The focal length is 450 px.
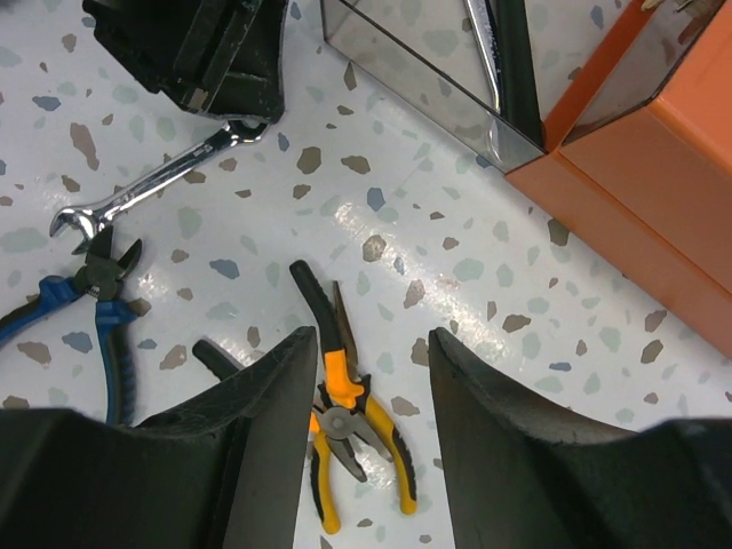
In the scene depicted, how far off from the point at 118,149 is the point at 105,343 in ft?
0.399

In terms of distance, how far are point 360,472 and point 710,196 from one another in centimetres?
23.5

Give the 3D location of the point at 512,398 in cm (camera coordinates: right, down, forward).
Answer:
(2.6, 2.2, 8.6)

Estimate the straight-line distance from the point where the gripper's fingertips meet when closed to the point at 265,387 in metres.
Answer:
0.061

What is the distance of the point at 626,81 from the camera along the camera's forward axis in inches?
8.00

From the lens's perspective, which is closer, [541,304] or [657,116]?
[657,116]

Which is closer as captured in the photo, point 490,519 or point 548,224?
point 490,519

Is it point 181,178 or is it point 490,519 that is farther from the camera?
point 181,178

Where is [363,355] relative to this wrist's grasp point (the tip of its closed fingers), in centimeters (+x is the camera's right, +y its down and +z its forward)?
(-0.7, 3.1, 15.3)

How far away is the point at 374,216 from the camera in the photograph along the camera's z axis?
0.300 m

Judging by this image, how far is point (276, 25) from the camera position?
217mm

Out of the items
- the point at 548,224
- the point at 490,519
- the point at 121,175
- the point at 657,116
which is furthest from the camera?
the point at 548,224

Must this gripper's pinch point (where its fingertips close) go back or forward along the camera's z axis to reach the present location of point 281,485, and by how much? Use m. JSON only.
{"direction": "back", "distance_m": 0.053}

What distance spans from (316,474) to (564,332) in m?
0.195

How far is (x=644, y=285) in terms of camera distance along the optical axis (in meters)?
0.310

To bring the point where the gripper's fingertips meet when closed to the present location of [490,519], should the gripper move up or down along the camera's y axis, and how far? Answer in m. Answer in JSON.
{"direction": "down", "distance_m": 0.021}

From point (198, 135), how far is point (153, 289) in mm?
103

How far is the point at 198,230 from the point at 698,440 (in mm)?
294

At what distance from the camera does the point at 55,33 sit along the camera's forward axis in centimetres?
27.5

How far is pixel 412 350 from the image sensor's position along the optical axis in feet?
1.002

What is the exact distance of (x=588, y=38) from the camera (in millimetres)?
309

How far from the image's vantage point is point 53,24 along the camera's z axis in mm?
275

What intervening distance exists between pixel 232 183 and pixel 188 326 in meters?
0.097

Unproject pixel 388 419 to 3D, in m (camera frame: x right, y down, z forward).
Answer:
(0.009, 0.090, 0.294)

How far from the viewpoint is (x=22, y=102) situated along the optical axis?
27.5 cm

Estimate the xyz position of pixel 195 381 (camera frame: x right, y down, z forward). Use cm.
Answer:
(-11.7, 6.5, 29.1)

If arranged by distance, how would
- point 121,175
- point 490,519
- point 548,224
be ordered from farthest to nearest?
point 548,224
point 121,175
point 490,519
